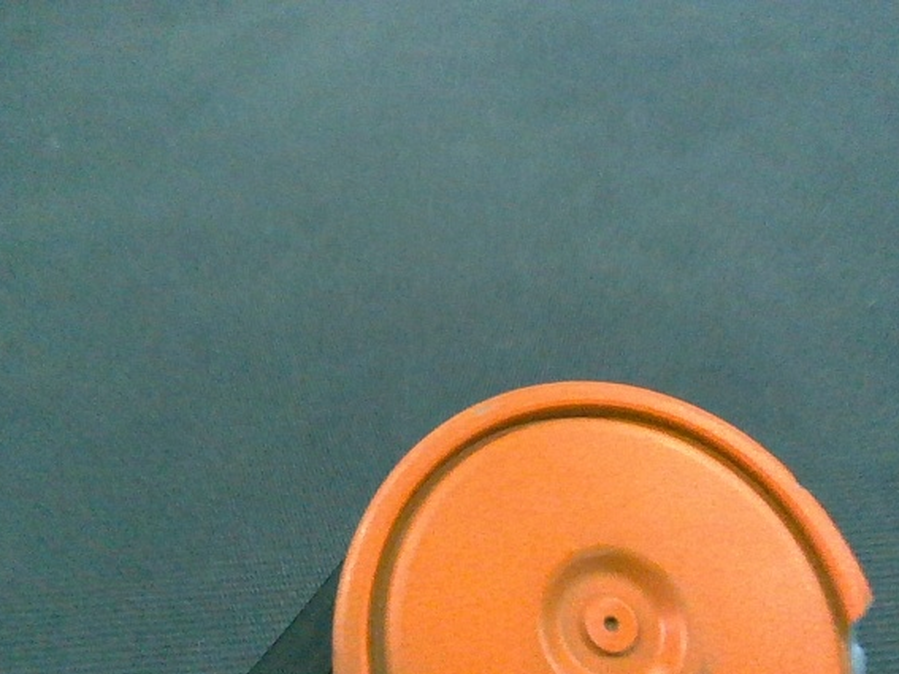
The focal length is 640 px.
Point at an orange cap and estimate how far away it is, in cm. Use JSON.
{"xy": [589, 574], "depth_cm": 6.1}
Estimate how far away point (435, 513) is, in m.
0.06
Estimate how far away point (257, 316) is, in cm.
28.6
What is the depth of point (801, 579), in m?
0.06
